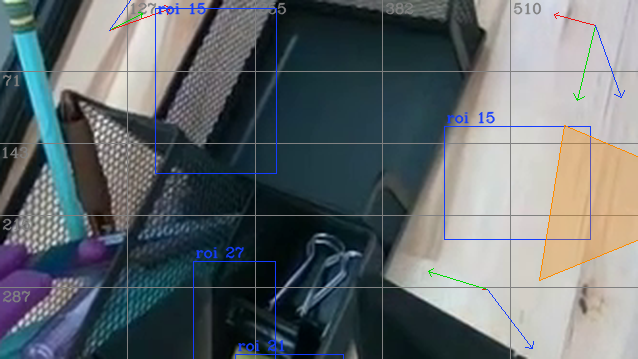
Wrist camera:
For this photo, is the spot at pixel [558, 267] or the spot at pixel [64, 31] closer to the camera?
The spot at pixel [558, 267] is in front.

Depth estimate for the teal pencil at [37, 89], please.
19.2 cm or so.

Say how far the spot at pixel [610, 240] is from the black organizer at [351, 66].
Around 12.6 cm.

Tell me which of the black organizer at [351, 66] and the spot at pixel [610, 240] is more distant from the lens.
The black organizer at [351, 66] is further away.

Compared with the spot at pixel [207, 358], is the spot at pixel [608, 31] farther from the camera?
Yes.

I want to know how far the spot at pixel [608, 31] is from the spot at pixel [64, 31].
Close to 28.3 cm.

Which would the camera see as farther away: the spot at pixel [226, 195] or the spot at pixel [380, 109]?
The spot at pixel [380, 109].

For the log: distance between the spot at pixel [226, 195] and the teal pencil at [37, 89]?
I get 7.7 cm.

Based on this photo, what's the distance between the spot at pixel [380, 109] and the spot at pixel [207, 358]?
Roughly 20.1 cm in a straight line.

